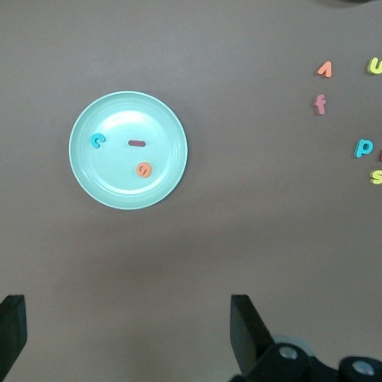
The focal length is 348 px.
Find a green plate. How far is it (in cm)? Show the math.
Position in the image: (121, 188)
Endpoints: (69, 150), (188, 150)
Size in the image = 188 - 69 = 119 px
True size: about 19.8 cm
Depth = focal length * true size / size in the image = 348 * 19.8 / 119 = 57.9 cm
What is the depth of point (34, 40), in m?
0.577
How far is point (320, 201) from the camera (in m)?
0.606
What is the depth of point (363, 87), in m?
0.579
